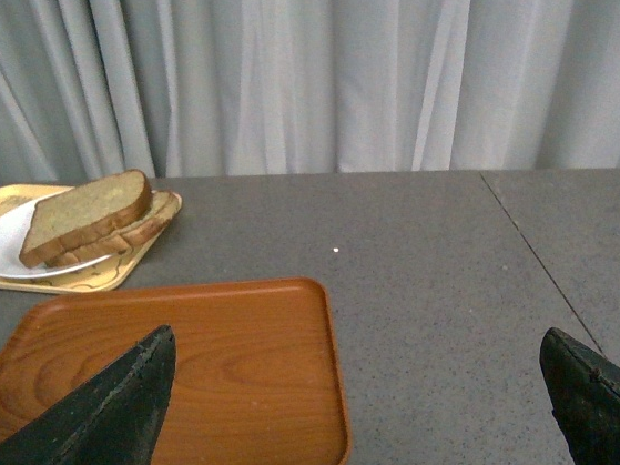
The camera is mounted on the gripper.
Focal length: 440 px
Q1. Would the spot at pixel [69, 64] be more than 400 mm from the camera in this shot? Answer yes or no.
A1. Yes

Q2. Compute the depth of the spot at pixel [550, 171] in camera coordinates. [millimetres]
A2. Approximately 715 mm

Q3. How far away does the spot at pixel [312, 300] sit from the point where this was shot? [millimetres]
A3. Approximately 461 mm

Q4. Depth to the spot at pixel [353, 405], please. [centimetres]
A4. Approximately 35.4 cm

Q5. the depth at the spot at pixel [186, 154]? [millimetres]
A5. Approximately 713 mm

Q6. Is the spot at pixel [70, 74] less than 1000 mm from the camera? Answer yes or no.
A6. Yes

